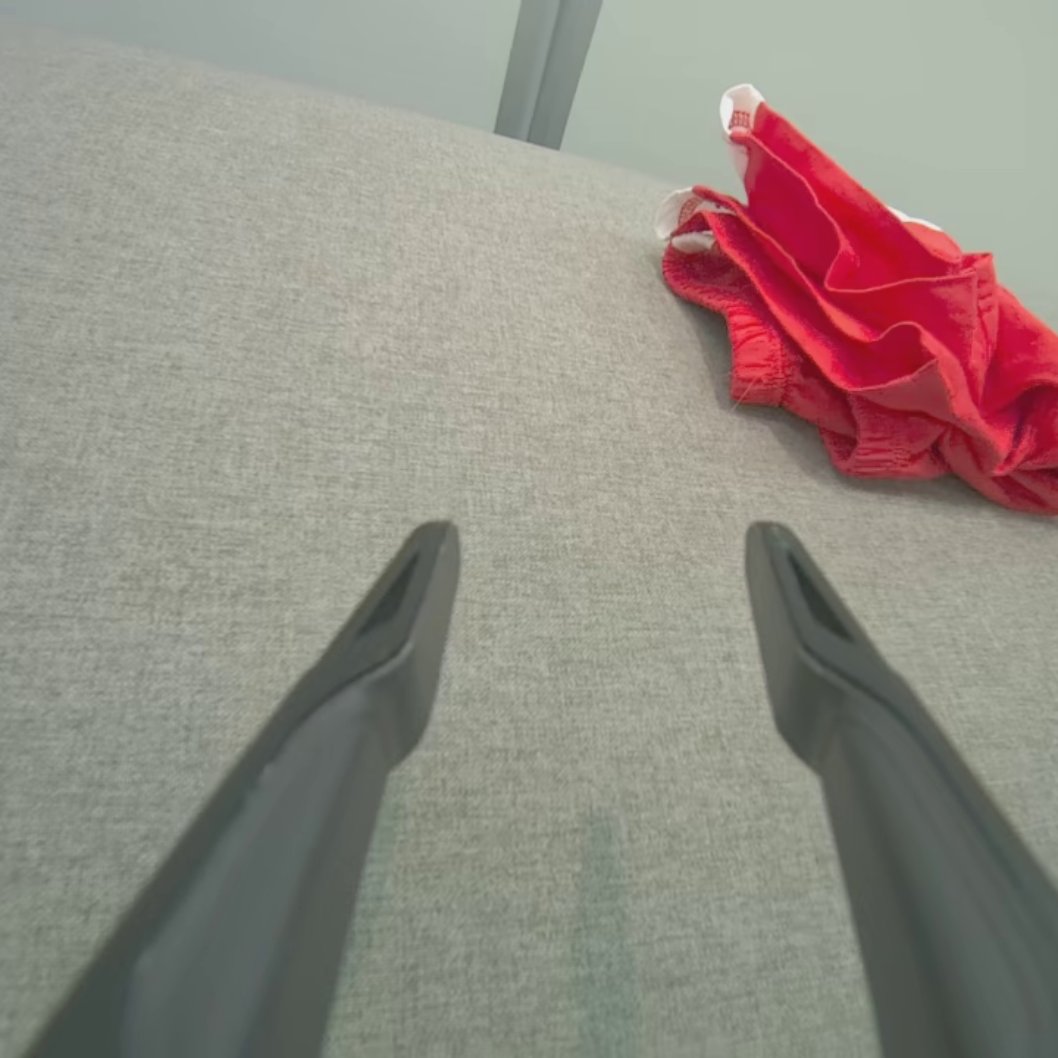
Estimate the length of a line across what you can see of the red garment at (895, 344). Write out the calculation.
True span ≈ 7.6 cm
Opposite edges: (826, 444), (961, 252)
Span in pixels = sqrt((961 - 826)^2 + (444 - 252)^2) = 235 px
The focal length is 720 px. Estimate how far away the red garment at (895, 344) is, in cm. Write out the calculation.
Depth = focal length * true span / span in pixels = 720 * 7.6 / 235 = 23.3 cm
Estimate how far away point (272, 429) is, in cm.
17.9
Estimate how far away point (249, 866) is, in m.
0.061
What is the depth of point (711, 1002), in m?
0.135
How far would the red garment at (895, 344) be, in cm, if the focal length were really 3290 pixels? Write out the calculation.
Depth = focal length * true span / span in pixels = 3290 * 7.6 / 235 = 106.4 cm
